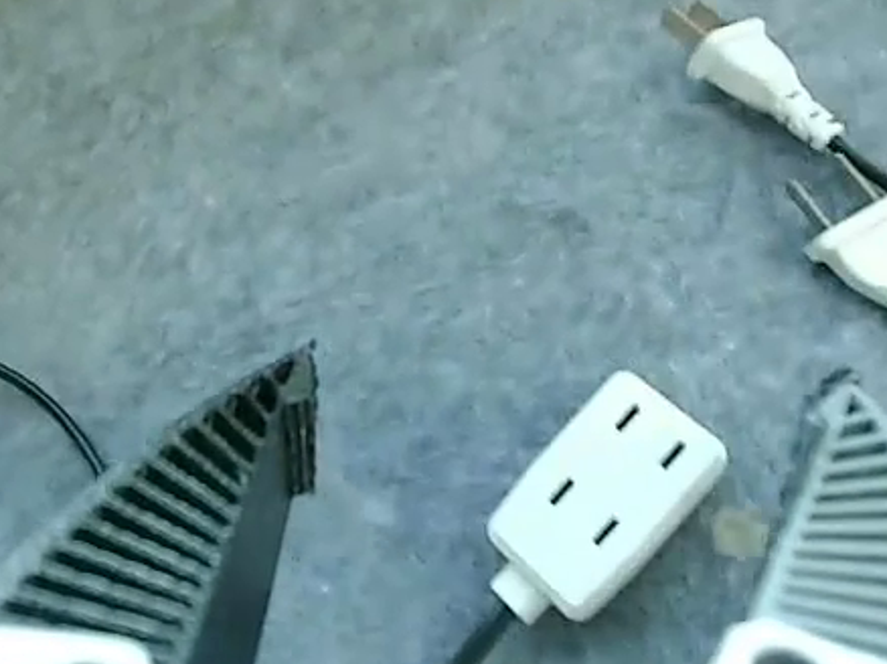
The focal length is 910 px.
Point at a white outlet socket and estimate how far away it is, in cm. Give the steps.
Position in the image: (600, 499)
Edges: (507, 608), (679, 409)
Apparent size = sqrt((679 - 507)^2 + (608 - 409)^2) = 263 px
Real size ≈ 5.7 cm
Depth = focal length * real size / apparent size = 910 * 5.7 / 263 = 19.7 cm
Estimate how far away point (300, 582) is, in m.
0.23
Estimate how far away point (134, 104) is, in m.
0.31
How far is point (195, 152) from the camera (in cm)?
29.3
